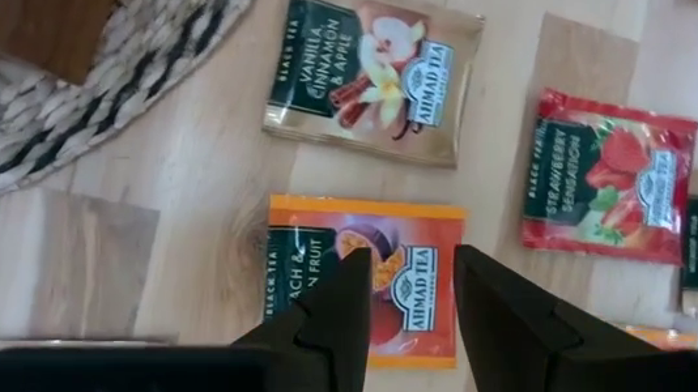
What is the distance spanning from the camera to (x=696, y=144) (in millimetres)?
179

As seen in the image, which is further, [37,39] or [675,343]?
[675,343]

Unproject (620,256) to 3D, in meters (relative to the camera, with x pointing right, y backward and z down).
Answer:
(0.117, -0.174, 0.026)

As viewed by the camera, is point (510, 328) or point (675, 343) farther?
point (675, 343)

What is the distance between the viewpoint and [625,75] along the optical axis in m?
0.176

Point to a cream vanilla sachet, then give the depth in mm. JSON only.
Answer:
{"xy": [373, 64], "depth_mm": 162}

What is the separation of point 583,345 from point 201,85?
149 mm

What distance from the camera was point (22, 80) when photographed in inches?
6.00

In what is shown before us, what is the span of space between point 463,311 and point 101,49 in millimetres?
150

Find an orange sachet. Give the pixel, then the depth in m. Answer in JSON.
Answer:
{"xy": [417, 289], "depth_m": 0.166}

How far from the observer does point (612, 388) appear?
4.4cm

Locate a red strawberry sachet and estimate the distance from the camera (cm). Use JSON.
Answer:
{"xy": [609, 177], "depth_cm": 17.2}

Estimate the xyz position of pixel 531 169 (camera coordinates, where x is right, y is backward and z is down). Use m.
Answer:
(0.076, -0.170, -0.011)

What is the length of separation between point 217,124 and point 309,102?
35 mm

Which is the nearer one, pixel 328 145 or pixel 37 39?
pixel 37 39

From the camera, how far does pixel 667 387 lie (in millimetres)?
37

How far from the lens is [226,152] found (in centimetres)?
16.2

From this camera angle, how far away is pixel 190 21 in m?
0.157

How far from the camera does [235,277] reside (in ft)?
0.536

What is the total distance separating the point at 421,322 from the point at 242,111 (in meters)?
0.107
